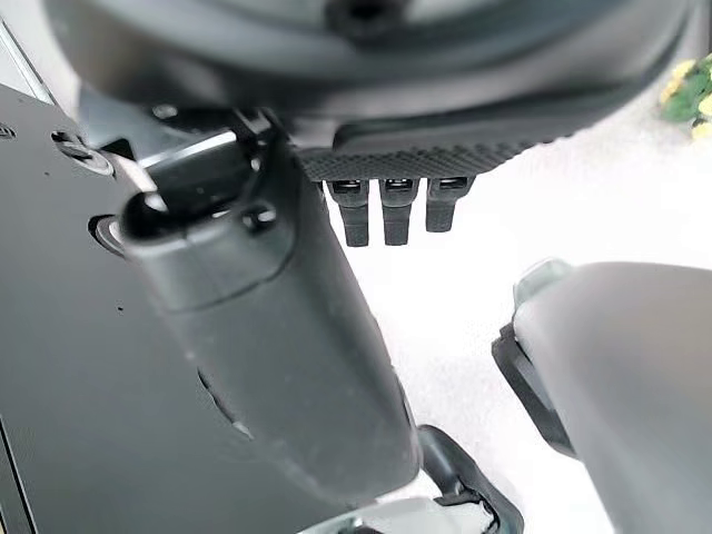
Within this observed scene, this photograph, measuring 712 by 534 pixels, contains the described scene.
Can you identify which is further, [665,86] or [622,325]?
[665,86]

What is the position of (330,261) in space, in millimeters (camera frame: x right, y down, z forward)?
(-5, -3, 63)

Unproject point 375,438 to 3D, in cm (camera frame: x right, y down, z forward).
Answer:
(0.5, 3.6, 7.6)

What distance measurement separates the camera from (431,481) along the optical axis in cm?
51.0

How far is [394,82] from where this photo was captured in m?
0.051

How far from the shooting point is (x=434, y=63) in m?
0.048

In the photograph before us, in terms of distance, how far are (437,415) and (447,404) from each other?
0.024 meters

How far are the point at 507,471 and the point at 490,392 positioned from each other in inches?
4.18

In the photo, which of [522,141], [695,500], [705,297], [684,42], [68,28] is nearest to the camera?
[68,28]

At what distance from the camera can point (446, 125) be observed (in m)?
0.061

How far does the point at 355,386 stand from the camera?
68mm

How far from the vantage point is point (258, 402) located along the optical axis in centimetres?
6.2

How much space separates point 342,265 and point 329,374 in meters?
0.021

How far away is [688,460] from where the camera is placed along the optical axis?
5.08 inches

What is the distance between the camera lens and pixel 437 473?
1.610 feet

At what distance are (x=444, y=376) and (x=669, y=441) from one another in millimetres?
386

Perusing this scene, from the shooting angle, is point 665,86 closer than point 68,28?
No

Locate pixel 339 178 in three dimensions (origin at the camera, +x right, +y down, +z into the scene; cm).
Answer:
(-0.4, -2.8, 9.3)

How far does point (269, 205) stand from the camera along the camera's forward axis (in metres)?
0.053

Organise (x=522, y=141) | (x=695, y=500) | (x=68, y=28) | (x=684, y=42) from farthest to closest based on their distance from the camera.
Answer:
1. (x=684, y=42)
2. (x=695, y=500)
3. (x=522, y=141)
4. (x=68, y=28)

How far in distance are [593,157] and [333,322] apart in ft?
1.709

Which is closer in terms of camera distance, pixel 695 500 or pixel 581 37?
pixel 581 37
